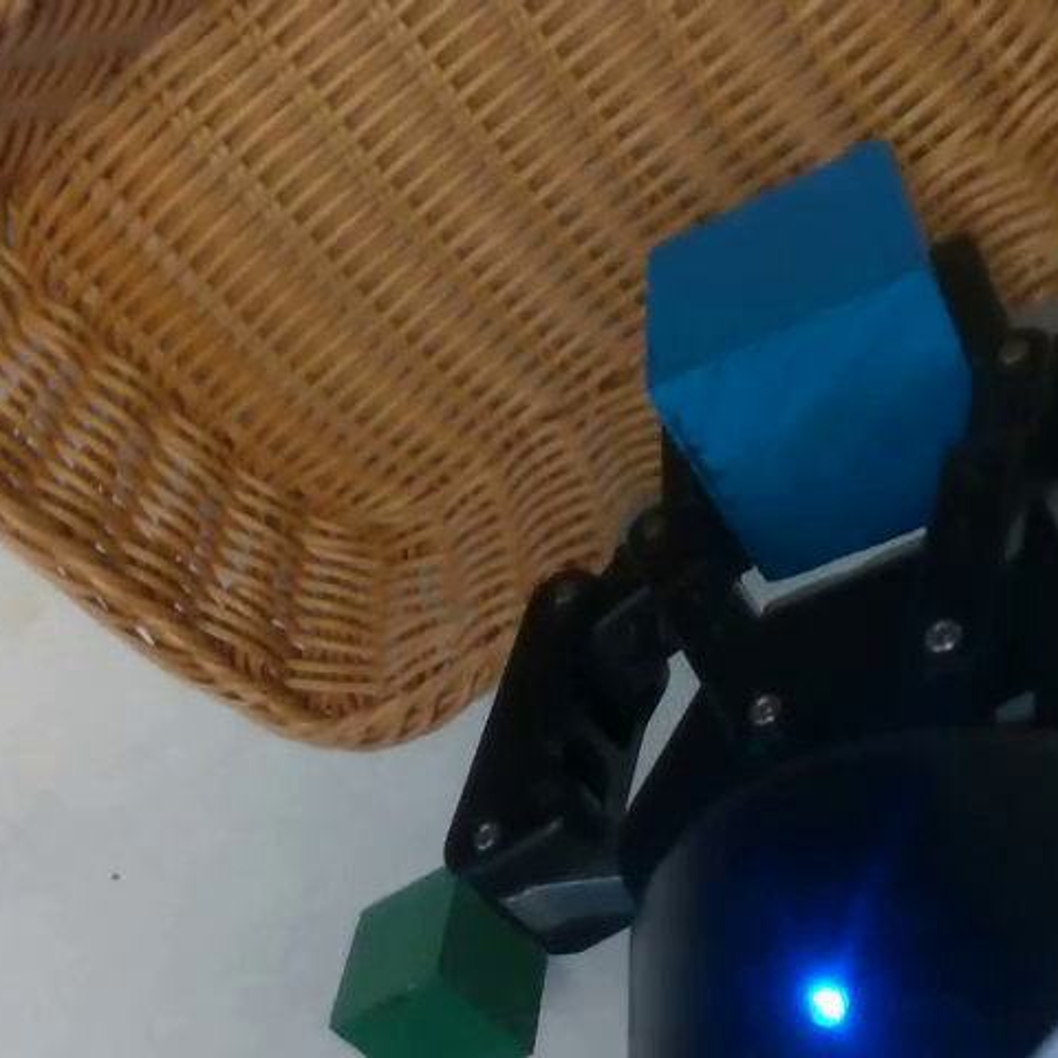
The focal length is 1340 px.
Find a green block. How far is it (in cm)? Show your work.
Location: (446, 979)
Edge pixels: (347, 964), (545, 964)
Size in pixels = 545 − 347 = 198 px
Actual size ≈ 6.8 cm
Distance from the camera = focal length × actual size ÷ size in pixels = 1340 × 6.8 ÷ 198 = 46.0 cm
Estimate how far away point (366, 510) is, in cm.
37.1
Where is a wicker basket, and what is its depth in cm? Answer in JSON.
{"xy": [278, 296], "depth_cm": 33.7}
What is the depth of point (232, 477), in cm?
36.3
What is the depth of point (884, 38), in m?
0.292
